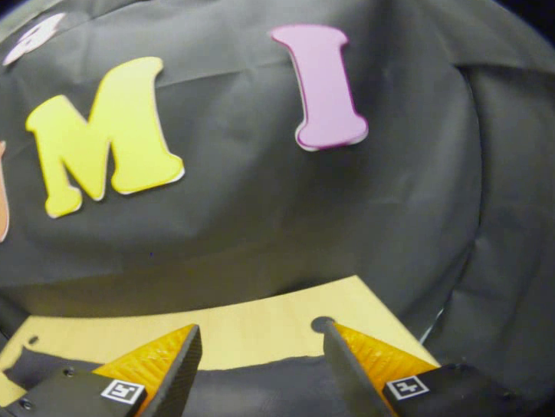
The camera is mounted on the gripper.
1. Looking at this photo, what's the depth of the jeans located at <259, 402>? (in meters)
0.249
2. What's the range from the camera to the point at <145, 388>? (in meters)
0.057
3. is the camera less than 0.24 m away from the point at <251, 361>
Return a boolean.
false
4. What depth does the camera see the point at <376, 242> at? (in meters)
0.573
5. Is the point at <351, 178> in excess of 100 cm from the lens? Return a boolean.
false
